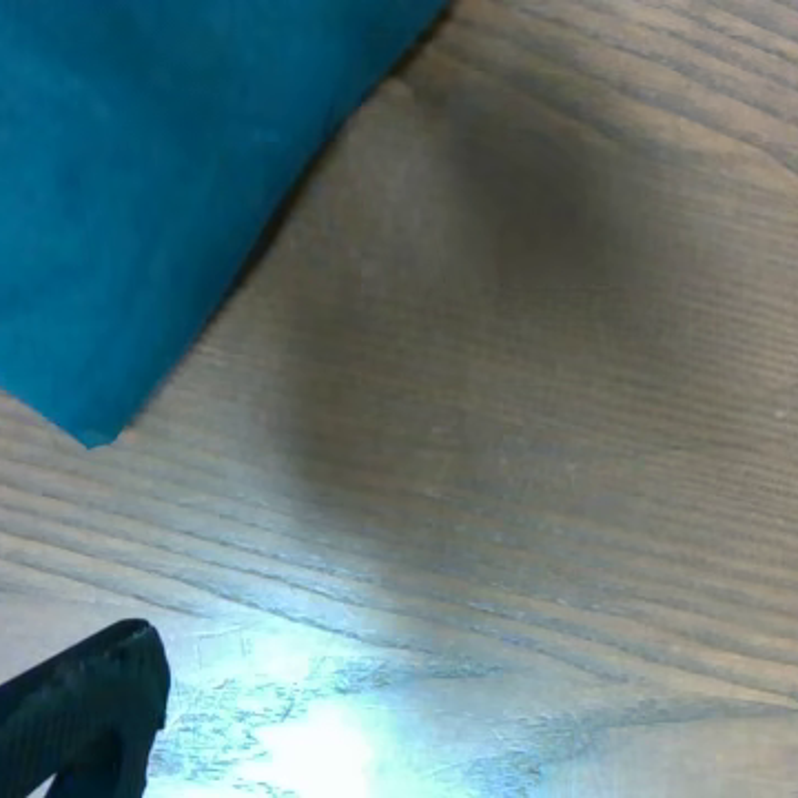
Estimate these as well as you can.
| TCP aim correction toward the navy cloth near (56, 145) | left: 10 cm and up: 5 cm |
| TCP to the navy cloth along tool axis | 10 cm |
